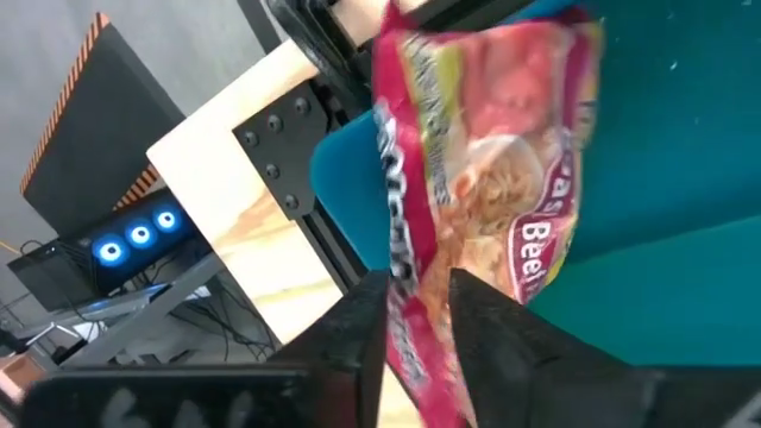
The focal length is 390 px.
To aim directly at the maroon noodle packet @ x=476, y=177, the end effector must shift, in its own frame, up.
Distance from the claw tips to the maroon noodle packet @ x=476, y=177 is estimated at 3.4 cm.
